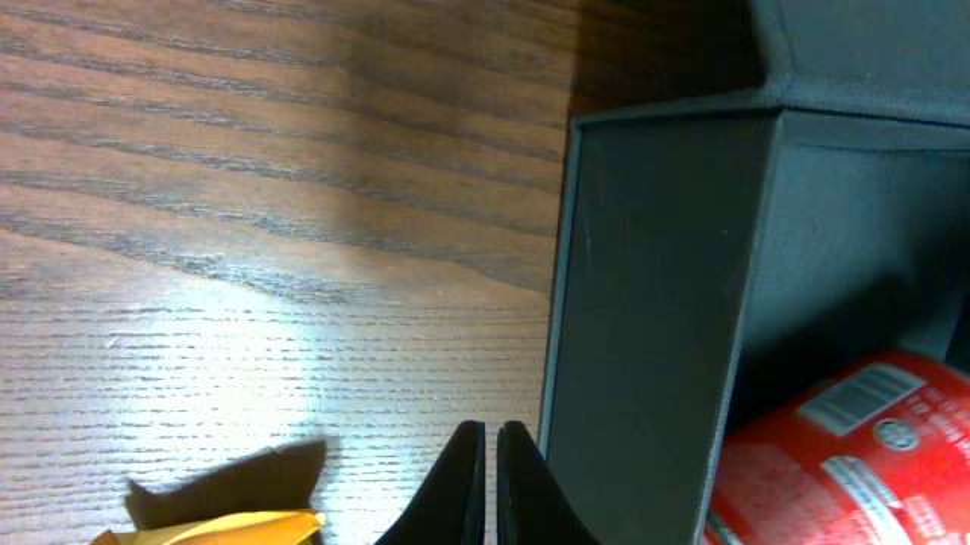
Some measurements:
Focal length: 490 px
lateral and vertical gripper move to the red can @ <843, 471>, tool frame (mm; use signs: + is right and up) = +110, -48
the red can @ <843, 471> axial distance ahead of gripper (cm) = 3.7
